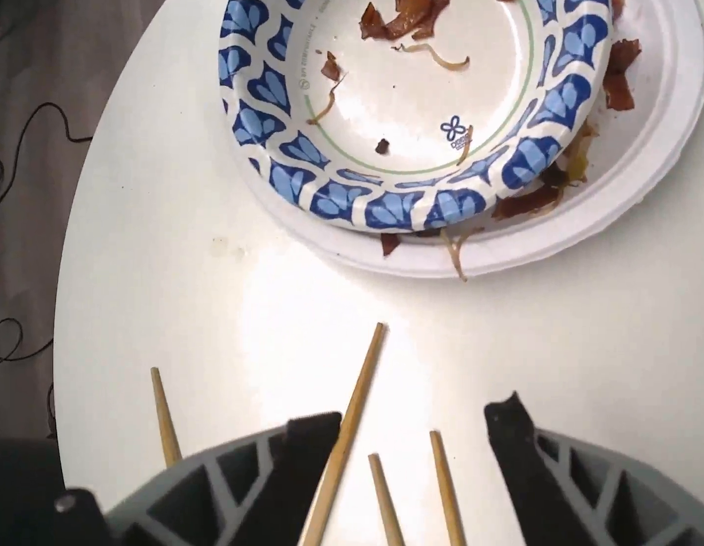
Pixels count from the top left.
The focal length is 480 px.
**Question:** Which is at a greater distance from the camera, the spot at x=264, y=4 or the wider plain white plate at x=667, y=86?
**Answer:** The spot at x=264, y=4.

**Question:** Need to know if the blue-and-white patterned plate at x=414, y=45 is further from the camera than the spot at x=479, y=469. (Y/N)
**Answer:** Y.

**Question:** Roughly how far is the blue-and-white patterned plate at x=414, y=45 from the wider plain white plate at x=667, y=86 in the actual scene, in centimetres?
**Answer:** 12.6 centimetres.

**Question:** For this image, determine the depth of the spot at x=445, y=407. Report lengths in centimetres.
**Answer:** 20.9 centimetres.

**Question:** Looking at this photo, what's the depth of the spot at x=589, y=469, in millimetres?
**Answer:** 84 millimetres.

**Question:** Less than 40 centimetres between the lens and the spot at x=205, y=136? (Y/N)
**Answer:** Y.

